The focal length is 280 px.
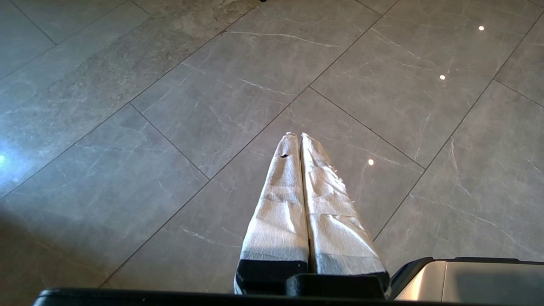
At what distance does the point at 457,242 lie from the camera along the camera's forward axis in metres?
0.668

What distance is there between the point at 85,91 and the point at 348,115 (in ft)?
2.699

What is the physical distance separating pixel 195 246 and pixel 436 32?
103.3 cm

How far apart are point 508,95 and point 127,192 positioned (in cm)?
114.6

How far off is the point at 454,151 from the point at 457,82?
24.7 cm

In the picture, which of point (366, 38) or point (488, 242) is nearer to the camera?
point (488, 242)

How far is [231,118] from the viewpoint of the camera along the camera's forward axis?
2.683 feet

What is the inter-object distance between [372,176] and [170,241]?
545 millimetres

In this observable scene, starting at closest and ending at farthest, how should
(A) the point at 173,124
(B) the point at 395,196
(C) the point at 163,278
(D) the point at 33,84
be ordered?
(C) the point at 163,278, (B) the point at 395,196, (A) the point at 173,124, (D) the point at 33,84

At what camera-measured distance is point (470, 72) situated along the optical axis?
875mm

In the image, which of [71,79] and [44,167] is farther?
[71,79]

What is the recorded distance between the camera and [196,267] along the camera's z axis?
0.655 meters

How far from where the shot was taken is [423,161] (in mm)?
755

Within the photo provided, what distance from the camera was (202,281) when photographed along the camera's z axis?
642 mm

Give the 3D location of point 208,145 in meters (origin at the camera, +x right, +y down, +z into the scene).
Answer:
(-0.180, -0.032, 0.783)

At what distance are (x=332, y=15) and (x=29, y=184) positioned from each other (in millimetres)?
1076

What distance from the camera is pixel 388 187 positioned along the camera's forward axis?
0.726 metres

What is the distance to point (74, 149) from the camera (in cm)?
78.5

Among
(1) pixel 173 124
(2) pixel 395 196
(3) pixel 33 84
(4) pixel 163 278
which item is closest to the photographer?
(4) pixel 163 278

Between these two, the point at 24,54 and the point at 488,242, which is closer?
the point at 488,242

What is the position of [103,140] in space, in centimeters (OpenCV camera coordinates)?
(-48.7, -4.9, 79.6)

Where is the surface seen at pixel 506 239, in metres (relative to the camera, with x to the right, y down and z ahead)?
(0.573, 0.203, 0.669)

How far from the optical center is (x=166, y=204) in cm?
71.6
